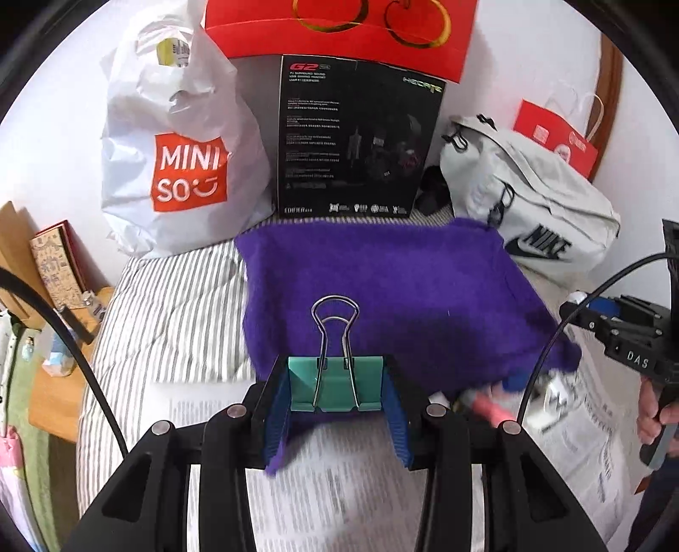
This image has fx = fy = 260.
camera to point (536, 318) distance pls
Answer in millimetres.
254 mm

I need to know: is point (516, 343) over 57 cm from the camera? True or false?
false

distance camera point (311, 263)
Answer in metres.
0.29 m

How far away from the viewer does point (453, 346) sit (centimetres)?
24 cm

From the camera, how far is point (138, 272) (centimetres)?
27 cm

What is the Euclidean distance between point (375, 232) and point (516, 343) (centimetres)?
22 cm

